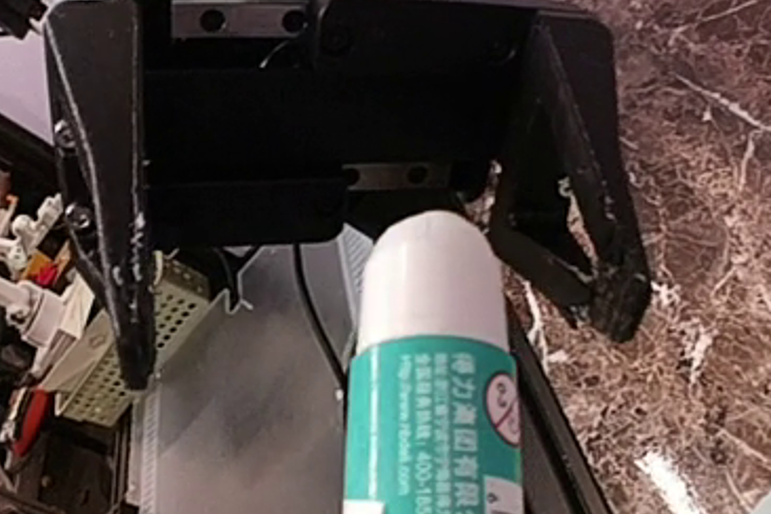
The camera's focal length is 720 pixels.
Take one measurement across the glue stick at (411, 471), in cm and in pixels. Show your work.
Real size: about 2.2 cm
Endpoints: (346, 471), (521, 471)
Size in pixels = 521 - 346 = 175 px
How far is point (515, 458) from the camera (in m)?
0.087
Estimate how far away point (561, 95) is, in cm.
15.3
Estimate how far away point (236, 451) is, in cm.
61.6
